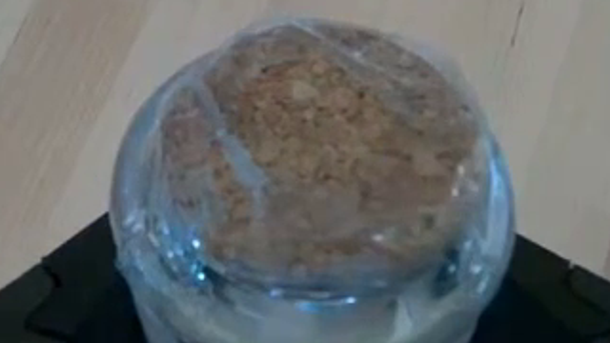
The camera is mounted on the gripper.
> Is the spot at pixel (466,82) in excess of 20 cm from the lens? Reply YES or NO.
YES
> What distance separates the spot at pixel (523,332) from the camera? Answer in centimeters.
7.4 cm
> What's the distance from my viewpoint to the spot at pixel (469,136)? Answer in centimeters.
6.9 cm
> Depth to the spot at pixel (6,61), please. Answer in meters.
0.246 m
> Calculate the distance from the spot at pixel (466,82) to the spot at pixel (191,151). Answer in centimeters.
24.5 cm
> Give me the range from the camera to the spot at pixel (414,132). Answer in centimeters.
6.9 cm
